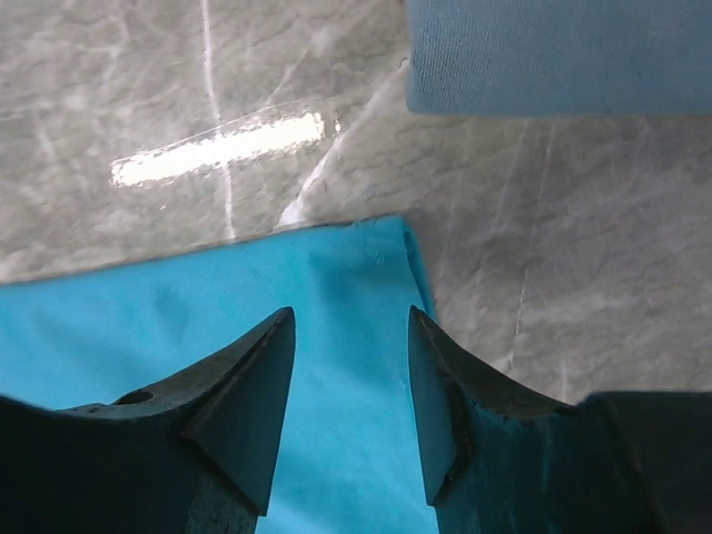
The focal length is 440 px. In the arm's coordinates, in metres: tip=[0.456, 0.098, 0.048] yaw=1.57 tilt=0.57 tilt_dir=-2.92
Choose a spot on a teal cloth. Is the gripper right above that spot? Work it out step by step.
Teal cloth: pixel (87, 338)
Spot straight below the gripper: (363, 285)
Offset right in the picture ≈ -0.133 m
Offset up in the picture ≈ -0.033 m
Picture right, in the arm's axes = (cos(yaw), sin(yaw)) = (cos(1.57), sin(1.57)) = (0.001, 1.000)
Picture up, in the arm's axes = (-sin(yaw), cos(yaw)) = (-1.000, 0.001)
Move = offset right * picture right + offset up * picture up = -0.133 * (0.001, 1.000) + (-0.033) * (-1.000, 0.001) = (0.033, -0.133) m
Goal = tip + move = (0.456, 0.098) + (0.033, -0.133) = (0.489, -0.035) m
Length of the move = sqrt(0.033^2 + (-0.133)^2) = 0.137 m
Lined up (within 0.02 m)? 0.137 >= 0.02, so no
